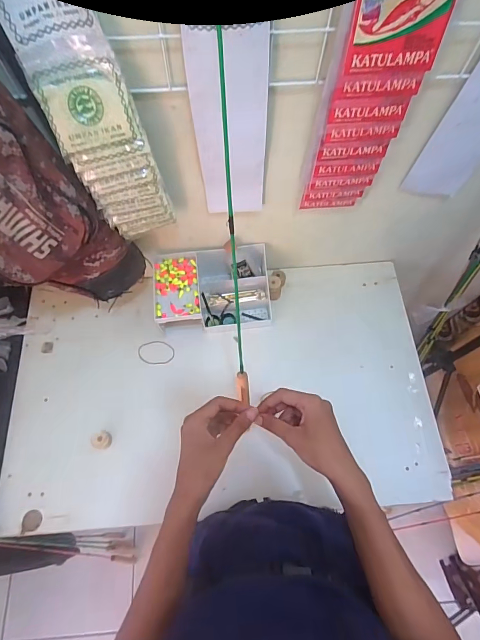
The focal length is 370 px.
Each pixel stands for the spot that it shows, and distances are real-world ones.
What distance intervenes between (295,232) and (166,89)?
0.364 meters

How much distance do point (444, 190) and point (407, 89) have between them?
25.3 cm

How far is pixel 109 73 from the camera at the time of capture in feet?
1.311

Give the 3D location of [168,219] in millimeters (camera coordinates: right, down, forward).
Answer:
(-117, -164, 600)

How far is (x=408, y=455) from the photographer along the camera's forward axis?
0.682 meters

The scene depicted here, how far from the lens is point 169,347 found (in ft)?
2.512

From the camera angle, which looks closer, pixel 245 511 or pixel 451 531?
pixel 245 511

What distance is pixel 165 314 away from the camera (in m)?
0.704

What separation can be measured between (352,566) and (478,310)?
89.4cm

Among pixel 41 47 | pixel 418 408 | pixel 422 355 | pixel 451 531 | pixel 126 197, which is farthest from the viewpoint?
pixel 451 531

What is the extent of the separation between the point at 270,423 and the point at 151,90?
42.8cm

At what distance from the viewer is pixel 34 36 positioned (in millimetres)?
364

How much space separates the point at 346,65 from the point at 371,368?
0.535 m

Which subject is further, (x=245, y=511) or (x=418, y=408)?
(x=418, y=408)

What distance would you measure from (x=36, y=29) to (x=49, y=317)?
55.7 cm

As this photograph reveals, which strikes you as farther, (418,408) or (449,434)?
(449,434)

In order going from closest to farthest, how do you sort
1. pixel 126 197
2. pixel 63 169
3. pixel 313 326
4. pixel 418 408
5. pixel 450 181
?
pixel 63 169 < pixel 126 197 < pixel 450 181 < pixel 418 408 < pixel 313 326

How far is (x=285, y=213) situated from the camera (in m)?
0.676

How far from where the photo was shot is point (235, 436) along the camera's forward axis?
0.453 m

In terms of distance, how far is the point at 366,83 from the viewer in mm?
421

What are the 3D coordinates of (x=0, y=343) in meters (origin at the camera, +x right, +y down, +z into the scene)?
(-0.488, 0.048, 0.750)

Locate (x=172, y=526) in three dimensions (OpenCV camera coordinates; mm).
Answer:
(-72, 223, 396)

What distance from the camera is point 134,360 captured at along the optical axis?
759 mm
